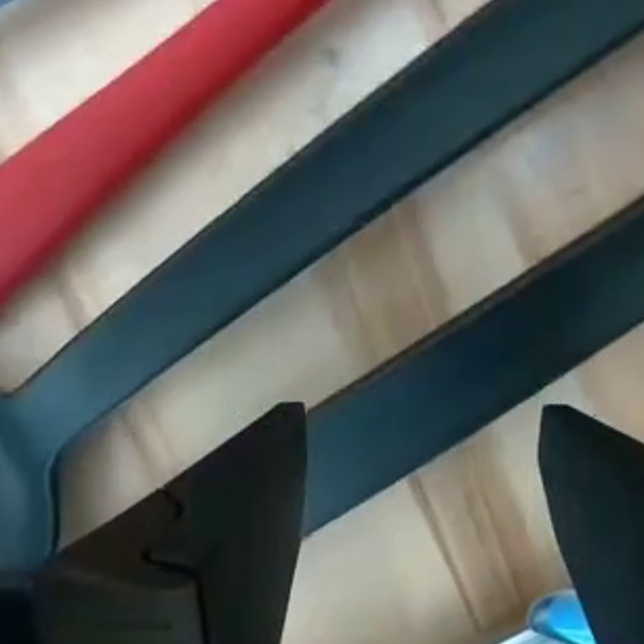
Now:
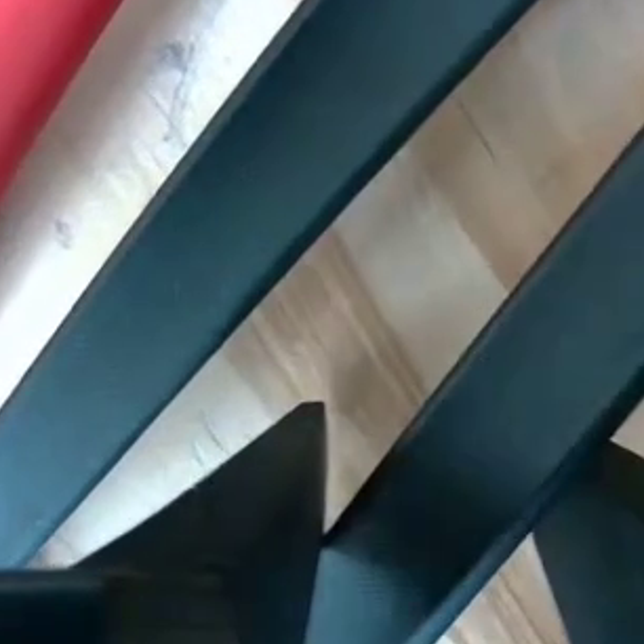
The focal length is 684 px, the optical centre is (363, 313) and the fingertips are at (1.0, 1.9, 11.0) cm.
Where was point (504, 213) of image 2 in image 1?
[534, 212]
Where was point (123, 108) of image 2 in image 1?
[287, 84]
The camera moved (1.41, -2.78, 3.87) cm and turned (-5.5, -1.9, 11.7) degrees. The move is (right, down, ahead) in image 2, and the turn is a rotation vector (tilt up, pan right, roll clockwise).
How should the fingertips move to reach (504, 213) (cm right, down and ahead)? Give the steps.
Match in image 1: (534, 212)
Lens distortion: small
Corrected for the turn = (534, 212) rotated by (5.5, 1.9, -11.7) degrees = (530, 107)
Parallax in y = 107 - 213 = -106 px
Pixels from centre = 107 - 313 = -206 px
Depth = (focal length × move down - pixels from centre × move ahead) / parallax = (684 × (-2.78) - (-206) × 3.87) / (-106) = (-1901.52 - (-797.22)) / (-106) = -1104.3 / (-106) = 10.4 cm
Right of the camera = (x - centre x) × depth / focal length = (504 - 363) × 10.4 / 684 = 2.1 cm
Down from the camera = (y - centre y) × depth / focal length = (213 - 313) × 10.4 / 684 = -1.5 cm
Offset = (right, down, depth) - fingertips = (2.1, -1.5, 10.4) - (1.0, 1.9, 11.0) = (1.1, -3.4, -0.6) cm
Is that point where the fingertips would close? no
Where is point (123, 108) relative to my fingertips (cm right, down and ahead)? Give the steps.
Match in image 1: (287, 84)
Lens distortion: small
Corrected for the turn = (287, 84) rotated by (5.5, 1.9, -11.7) degrees = (254, 29)
Parallax in x = 254 - 123 = 131 px
Pixels from centre = 254 - 363 = -109 px
Depth = (focal length × move right - pixels from centre × move ahead) / parallax = (684 × 1.41 - (-109) × 3.87) / 131 = (964.44 - (-421.83)) / 131 = 1386.27 / 131 = 10.6 cm
Right of the camera = (x - centre x) × depth / focal length = (123 - 363) × 10.6 / 684 = -3.7 cm
Down from the camera = (y - centre y) × depth / focal length = (108 - 313) × 10.6 / 684 = -3.2 cm
Offset = (right, down, depth) - fingertips = (-3.7, -3.2, 10.6) - (1.0, 1.9, 11.0) = (-4.7, -5.1, -0.4) cm
Is that point where the fingertips would close? no
